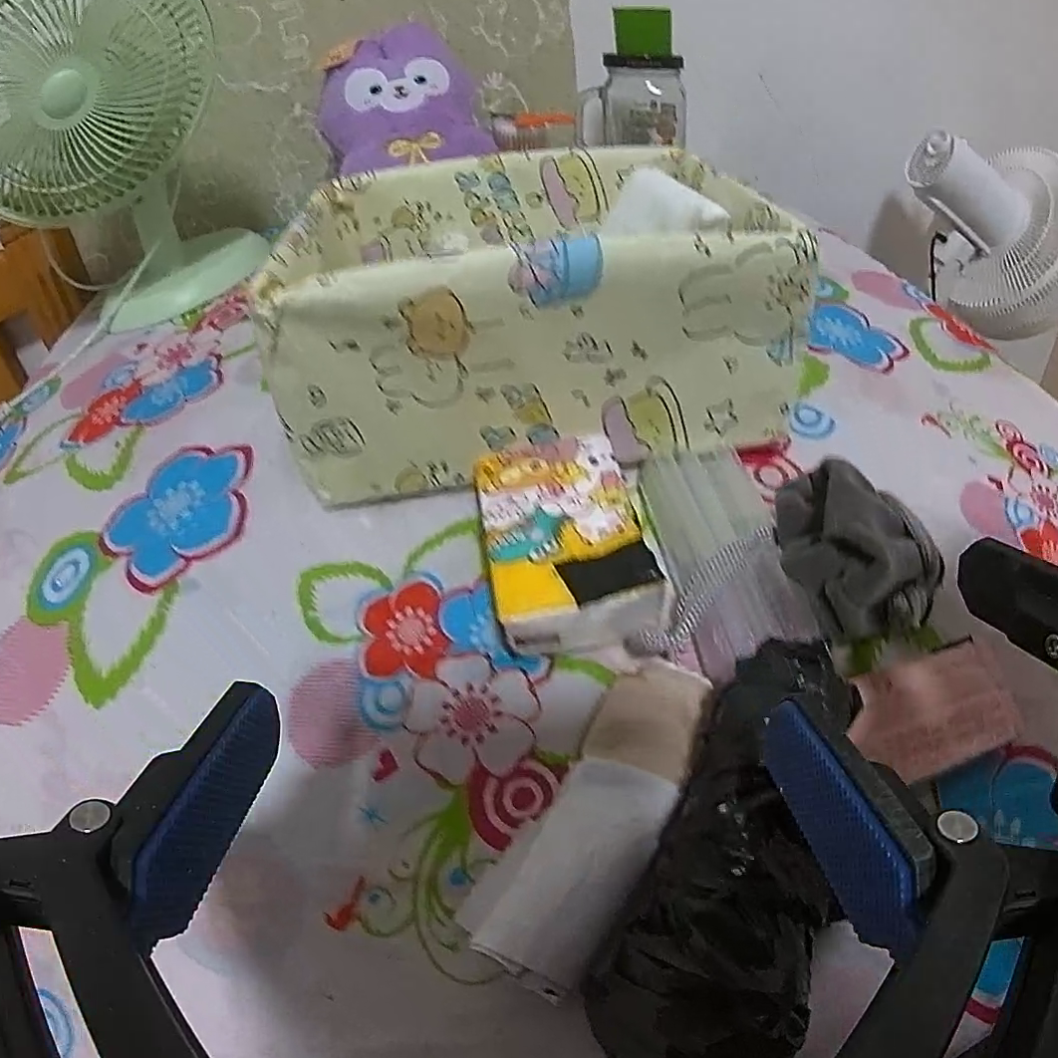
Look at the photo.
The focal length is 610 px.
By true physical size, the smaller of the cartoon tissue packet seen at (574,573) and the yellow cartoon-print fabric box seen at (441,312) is the cartoon tissue packet.
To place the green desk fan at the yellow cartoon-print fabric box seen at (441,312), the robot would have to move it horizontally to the right in the image.
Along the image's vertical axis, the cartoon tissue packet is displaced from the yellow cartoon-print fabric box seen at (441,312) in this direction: down.
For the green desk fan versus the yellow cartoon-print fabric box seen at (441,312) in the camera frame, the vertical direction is up.
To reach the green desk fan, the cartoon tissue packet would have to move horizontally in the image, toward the left.
